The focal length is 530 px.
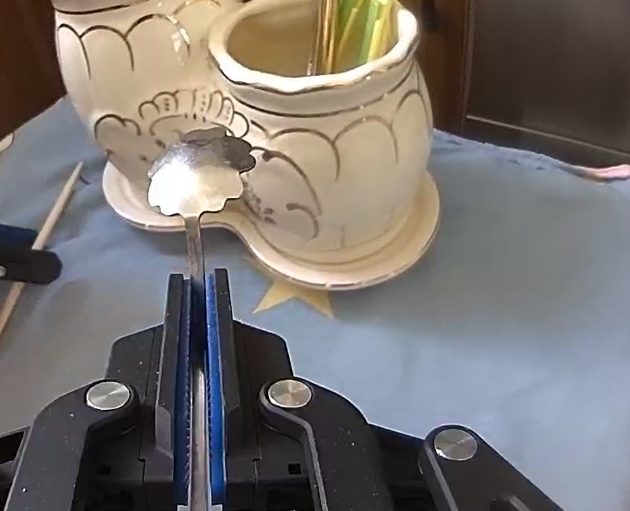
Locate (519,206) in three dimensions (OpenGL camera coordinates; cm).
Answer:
(11.1, 2.2, -27.3)

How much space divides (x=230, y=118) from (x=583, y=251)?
19.0 centimetres

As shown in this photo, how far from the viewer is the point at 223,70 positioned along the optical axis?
0.177 metres

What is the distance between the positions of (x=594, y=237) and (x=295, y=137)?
178 millimetres

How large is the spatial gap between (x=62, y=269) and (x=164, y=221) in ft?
0.217

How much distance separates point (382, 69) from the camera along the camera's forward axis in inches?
6.66

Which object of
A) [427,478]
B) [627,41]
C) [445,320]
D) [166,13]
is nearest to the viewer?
[427,478]

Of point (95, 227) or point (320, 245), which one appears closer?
point (320, 245)

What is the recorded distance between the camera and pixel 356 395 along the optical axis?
22.2cm

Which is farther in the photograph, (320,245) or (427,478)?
(320,245)

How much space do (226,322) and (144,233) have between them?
0.645 ft

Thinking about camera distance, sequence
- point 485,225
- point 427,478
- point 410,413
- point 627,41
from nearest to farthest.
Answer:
1. point 427,478
2. point 410,413
3. point 485,225
4. point 627,41

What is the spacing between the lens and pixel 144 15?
181 millimetres

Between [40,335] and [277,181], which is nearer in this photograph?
[277,181]

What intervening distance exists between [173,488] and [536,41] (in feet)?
1.362

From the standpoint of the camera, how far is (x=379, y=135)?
0.186m

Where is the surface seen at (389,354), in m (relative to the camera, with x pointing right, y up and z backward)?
(0.034, -0.044, -0.233)

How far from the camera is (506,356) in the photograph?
0.226 metres

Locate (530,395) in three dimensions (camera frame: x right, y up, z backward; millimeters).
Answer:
(94, -62, -213)

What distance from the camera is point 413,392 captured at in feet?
0.724

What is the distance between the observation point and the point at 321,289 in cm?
23.5

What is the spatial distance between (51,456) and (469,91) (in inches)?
17.59

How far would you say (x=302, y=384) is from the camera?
88 millimetres
